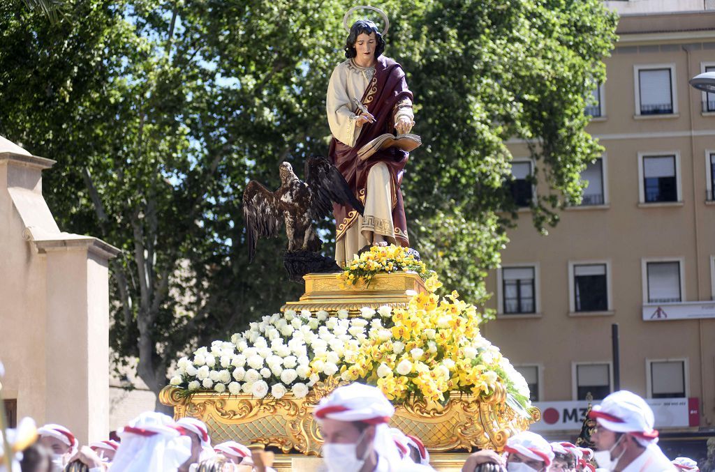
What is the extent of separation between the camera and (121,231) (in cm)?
2745

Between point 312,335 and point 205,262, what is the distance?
17.9 metres

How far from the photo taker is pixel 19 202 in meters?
13.7

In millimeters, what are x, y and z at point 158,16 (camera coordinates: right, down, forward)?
(-4653, -5152, 27984)

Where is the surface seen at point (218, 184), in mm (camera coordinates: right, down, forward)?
(-3199, -1187, 27438)

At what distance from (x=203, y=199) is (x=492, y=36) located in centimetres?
760

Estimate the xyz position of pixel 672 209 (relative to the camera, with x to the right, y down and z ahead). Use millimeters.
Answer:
(10390, -874, 39375)

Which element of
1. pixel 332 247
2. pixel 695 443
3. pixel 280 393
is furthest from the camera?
pixel 695 443

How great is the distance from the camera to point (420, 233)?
25969 millimetres

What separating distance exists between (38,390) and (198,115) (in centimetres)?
1414

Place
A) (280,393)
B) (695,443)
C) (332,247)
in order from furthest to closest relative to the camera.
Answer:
1. (695,443)
2. (332,247)
3. (280,393)

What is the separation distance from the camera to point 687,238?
39062 mm

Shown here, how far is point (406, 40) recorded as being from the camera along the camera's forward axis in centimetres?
2569

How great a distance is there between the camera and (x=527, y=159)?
3981 centimetres

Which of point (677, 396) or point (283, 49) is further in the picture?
point (677, 396)

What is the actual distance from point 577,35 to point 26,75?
48.3 feet

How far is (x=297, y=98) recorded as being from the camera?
26656 mm

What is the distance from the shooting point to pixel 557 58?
29.0 m

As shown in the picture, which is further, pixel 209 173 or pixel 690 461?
pixel 209 173

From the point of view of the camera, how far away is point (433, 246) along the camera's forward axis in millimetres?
26281

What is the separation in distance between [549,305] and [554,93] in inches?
447

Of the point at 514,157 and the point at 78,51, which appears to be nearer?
the point at 78,51

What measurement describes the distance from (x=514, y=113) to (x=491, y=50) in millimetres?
1632
